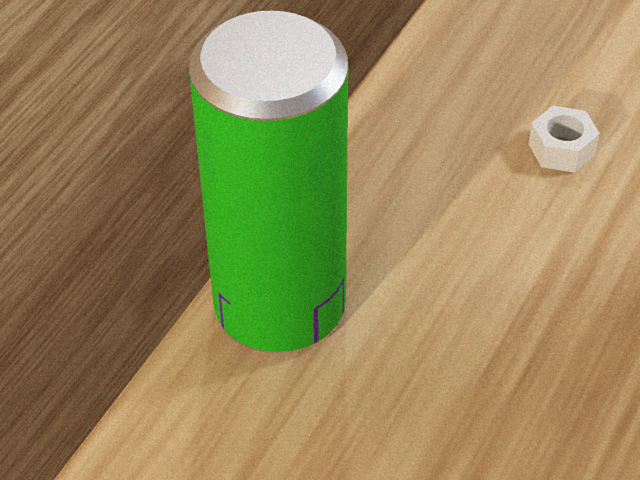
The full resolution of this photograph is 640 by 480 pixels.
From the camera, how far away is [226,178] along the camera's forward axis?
18.98 inches

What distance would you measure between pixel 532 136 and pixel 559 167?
1.8cm

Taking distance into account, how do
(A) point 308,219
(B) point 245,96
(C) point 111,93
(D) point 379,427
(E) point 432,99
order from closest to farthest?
(B) point 245,96 < (A) point 308,219 < (D) point 379,427 < (E) point 432,99 < (C) point 111,93

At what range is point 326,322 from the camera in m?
0.55

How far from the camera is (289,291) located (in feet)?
1.71

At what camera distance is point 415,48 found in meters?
0.67

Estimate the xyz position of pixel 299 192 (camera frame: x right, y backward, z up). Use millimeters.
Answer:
(-7, -483, 16)

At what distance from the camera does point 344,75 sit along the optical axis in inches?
18.40

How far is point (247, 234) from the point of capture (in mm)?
499

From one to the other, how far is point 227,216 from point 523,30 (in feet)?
0.80

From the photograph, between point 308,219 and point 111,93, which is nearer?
point 308,219

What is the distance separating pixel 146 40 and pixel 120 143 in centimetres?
7.2

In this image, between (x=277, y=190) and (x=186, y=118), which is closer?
(x=277, y=190)

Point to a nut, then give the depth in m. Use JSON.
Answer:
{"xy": [564, 128], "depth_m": 0.628}

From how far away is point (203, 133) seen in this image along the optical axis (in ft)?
1.56

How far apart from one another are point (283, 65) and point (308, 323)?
116 millimetres

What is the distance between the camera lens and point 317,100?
45.8 cm

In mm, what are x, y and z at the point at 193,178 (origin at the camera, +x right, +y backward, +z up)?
(-96, -1068, 47)
